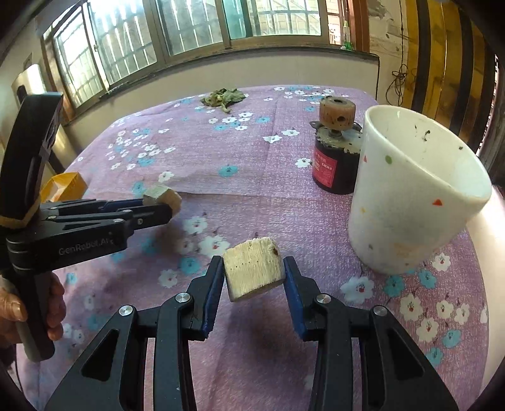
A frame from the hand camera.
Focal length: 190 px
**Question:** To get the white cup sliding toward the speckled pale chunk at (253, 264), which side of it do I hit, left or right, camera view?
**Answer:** right

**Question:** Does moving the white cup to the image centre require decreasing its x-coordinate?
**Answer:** yes

